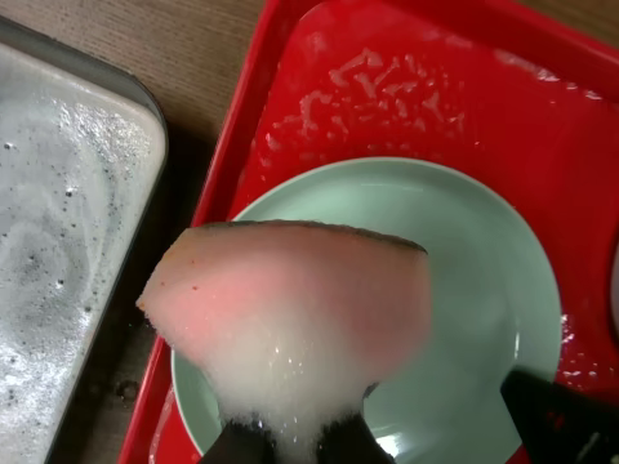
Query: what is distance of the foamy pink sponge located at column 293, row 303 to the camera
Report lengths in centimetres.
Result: 7.6
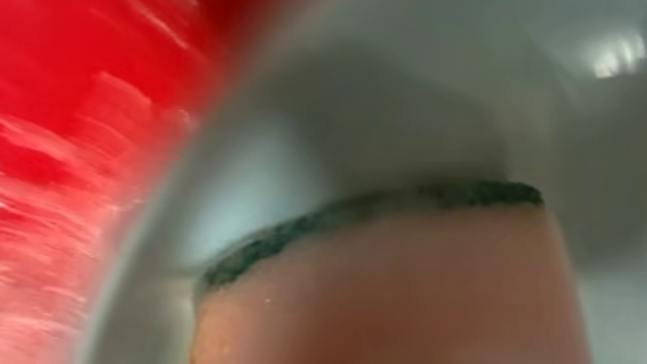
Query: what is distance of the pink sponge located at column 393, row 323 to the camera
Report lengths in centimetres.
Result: 7.8
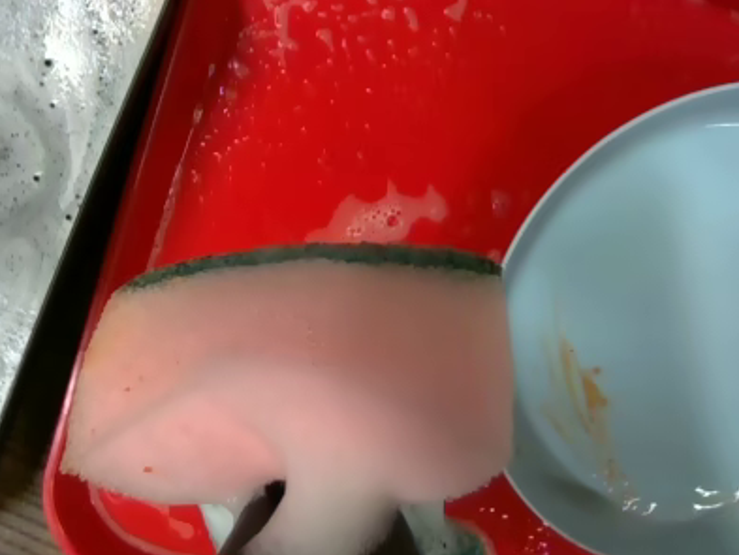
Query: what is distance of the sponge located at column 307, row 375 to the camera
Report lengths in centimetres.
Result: 8.6
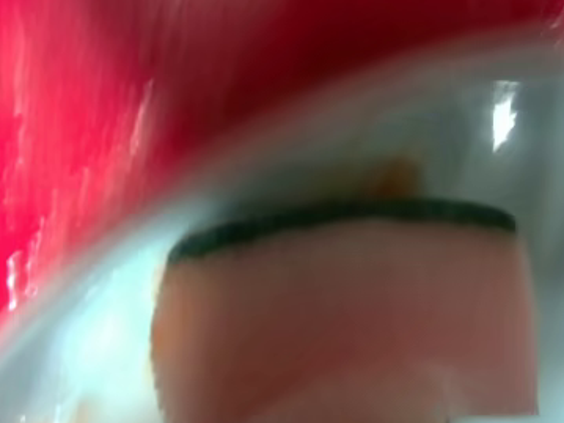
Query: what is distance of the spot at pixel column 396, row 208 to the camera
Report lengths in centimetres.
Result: 8.7
